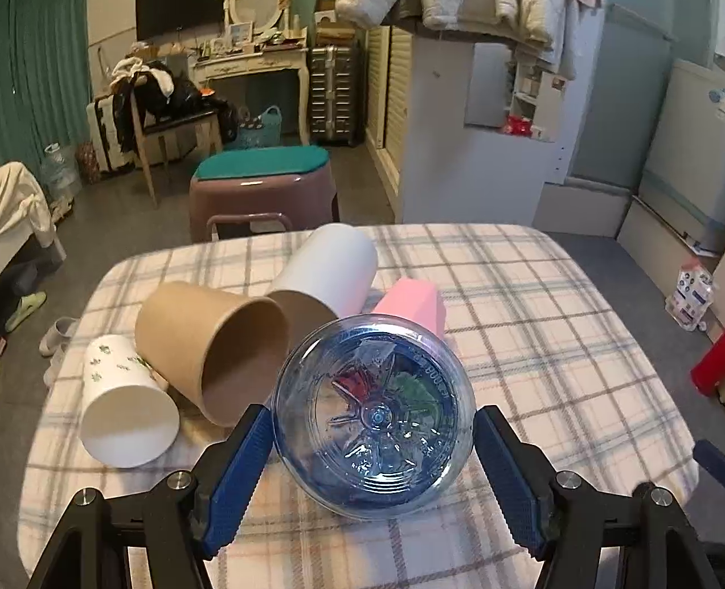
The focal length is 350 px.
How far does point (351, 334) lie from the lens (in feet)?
0.389

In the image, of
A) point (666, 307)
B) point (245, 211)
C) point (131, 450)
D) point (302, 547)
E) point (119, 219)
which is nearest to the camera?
point (302, 547)

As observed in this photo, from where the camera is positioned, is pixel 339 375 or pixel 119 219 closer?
pixel 339 375

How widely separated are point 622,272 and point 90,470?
1819 millimetres

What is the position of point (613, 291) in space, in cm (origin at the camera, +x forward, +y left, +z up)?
(118.3, -103.5, 3.2)

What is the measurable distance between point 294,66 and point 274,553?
7.606ft

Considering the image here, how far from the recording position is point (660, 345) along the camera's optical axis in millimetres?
963

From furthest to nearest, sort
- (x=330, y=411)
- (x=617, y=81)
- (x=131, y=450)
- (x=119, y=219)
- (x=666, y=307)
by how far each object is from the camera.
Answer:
(x=119, y=219)
(x=666, y=307)
(x=617, y=81)
(x=131, y=450)
(x=330, y=411)

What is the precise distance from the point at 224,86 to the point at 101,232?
127.4cm

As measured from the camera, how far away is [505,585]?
0.453 ft

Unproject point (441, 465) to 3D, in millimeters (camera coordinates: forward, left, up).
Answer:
(102, -25, -55)

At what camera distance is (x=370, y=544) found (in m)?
0.165

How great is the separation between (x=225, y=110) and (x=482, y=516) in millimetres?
1796

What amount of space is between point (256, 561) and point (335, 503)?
0.115m

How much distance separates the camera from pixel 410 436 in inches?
4.21

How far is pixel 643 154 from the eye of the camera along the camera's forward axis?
1.193 metres

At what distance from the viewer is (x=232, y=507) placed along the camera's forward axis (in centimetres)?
6.9

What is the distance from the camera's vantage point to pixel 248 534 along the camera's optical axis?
0.166 metres

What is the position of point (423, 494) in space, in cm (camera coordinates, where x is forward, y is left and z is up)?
(9.9, -2.0, -6.4)

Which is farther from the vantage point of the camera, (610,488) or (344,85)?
(344,85)

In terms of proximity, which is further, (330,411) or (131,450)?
(131,450)

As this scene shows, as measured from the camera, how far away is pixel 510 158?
1180mm

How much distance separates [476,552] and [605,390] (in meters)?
0.181
